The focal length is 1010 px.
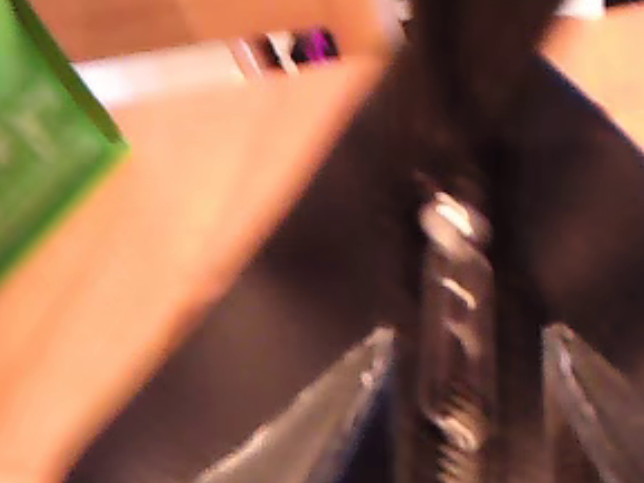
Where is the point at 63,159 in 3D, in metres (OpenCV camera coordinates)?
(-0.110, -0.036, 0.446)

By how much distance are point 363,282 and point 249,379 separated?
0.02 m

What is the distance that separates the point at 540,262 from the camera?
149 mm

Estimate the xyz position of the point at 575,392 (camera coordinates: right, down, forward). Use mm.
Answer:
(27, 16, 109)

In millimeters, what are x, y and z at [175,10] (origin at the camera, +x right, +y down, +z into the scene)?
(-83, -132, 579)

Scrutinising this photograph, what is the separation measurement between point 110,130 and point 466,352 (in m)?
0.35

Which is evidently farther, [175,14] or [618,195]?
[175,14]

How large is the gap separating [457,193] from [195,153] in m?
0.32

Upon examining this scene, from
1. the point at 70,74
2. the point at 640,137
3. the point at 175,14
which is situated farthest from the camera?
the point at 175,14

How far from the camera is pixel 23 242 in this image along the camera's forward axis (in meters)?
0.44

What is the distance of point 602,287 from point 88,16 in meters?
0.51

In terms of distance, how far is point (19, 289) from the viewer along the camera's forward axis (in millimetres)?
426

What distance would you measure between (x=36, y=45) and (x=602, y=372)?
36.3 cm

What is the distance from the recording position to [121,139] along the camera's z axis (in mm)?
474

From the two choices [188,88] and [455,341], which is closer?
[455,341]

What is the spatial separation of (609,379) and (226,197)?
0.32m

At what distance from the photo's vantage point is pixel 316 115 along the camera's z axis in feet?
1.46

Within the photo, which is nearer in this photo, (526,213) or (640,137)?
(526,213)

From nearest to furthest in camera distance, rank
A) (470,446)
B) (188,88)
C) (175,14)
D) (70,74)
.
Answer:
(470,446) < (70,74) < (188,88) < (175,14)

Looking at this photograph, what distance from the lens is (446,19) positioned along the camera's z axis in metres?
0.14

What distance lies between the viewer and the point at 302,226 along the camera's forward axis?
16.5cm

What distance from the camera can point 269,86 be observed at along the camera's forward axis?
0.48 metres

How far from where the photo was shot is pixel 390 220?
154 mm
